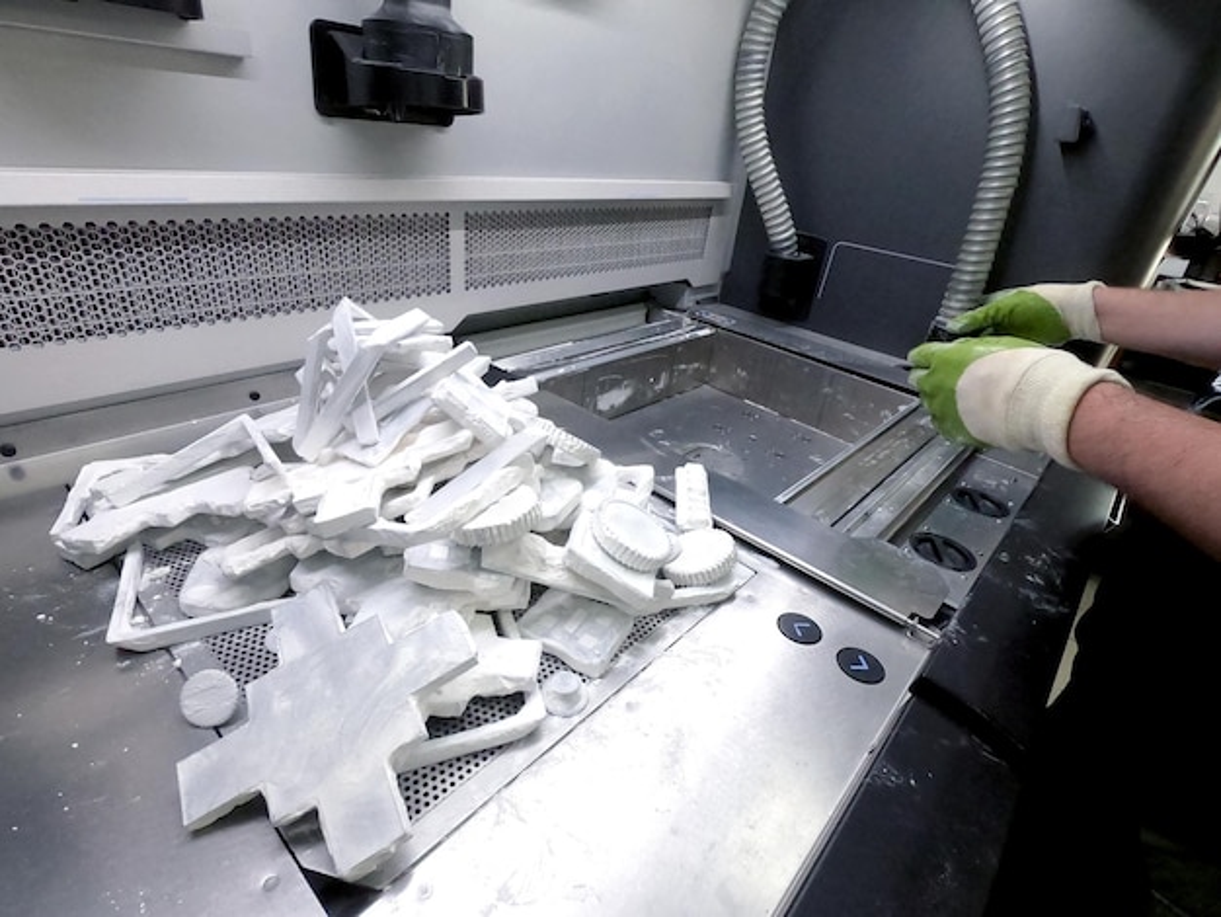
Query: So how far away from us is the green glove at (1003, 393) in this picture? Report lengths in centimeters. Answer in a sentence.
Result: From the lens, the green glove at (1003, 393) is about 55.5 cm away.
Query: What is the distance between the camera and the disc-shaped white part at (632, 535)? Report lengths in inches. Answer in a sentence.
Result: The disc-shaped white part at (632, 535) is at a depth of 19.1 in.
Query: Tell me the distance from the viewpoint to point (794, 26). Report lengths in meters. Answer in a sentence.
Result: Point (794, 26) appears at a camera distance of 0.996 m.
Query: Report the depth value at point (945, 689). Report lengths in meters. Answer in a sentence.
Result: Point (945, 689) has a depth from the camera of 0.468 m.
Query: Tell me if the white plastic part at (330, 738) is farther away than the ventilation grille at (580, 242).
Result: no
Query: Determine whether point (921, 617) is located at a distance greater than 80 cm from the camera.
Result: no
